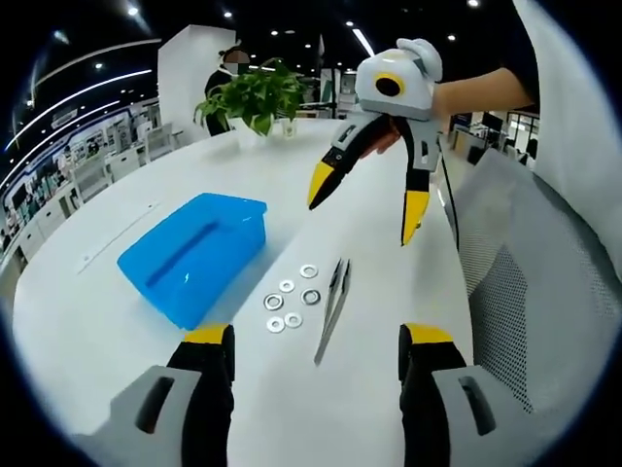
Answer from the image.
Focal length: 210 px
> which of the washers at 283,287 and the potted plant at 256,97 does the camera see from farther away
The potted plant.
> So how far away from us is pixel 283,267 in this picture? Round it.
Around 23 cm.
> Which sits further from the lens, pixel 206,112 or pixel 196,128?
Pixel 196,128.
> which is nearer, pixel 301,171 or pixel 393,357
Pixel 393,357.
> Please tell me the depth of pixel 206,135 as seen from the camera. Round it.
Around 237 cm.
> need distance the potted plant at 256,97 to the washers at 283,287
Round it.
Around 60 cm.
